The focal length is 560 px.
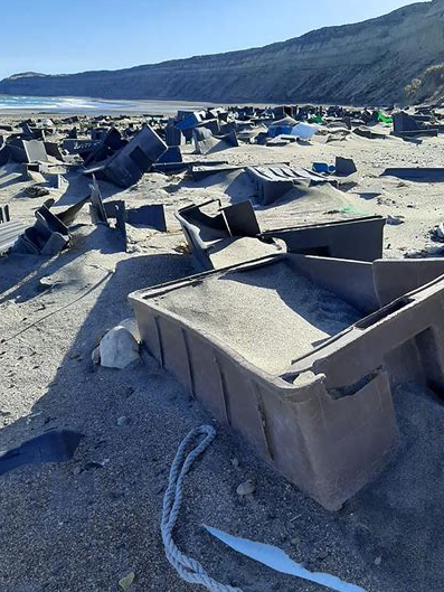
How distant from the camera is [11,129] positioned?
26779mm

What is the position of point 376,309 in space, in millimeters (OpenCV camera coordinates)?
(981, 85, 3517)

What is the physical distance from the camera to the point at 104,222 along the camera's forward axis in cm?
737

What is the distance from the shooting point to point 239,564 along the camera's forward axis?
216cm

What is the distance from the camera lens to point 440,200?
855 cm

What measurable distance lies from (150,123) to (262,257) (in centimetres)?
2758

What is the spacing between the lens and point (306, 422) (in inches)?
83.6

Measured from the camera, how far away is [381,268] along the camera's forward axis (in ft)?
10.6

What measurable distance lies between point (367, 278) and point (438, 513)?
5.49ft

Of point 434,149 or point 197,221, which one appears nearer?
point 197,221

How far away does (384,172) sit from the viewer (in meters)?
11.3

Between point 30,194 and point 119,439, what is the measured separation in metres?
8.66

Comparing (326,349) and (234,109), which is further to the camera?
(234,109)

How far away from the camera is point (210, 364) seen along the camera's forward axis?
111 inches

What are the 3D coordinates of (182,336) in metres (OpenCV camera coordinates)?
(-0.22, 0.22, 3.08)

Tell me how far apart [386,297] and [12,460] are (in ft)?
7.37

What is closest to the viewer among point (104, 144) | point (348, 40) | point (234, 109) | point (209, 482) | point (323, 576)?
point (323, 576)

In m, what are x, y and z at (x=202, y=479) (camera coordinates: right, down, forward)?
(-0.09, 0.84, 2.58)

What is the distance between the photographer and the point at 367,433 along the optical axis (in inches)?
90.7

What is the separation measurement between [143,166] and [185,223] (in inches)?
249

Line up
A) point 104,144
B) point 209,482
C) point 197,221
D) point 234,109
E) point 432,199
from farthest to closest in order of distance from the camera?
point 234,109 > point 104,144 > point 432,199 > point 197,221 > point 209,482

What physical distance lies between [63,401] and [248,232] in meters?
2.65

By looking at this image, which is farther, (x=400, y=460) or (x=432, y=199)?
(x=432, y=199)
